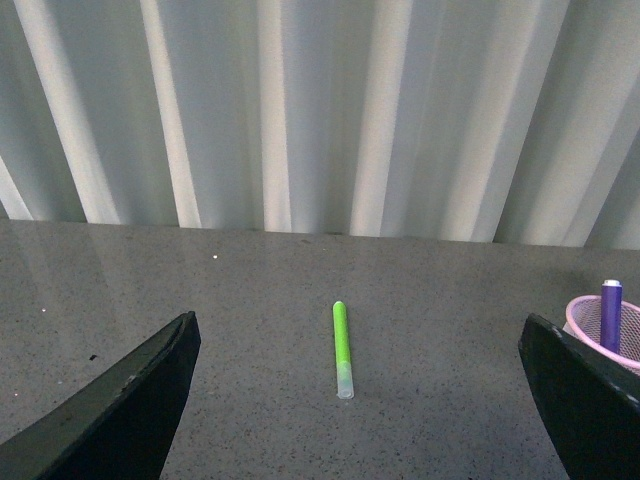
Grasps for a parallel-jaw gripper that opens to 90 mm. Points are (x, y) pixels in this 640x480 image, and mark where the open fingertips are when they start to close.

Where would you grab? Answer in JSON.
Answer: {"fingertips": [[325, 345], [356, 346]]}

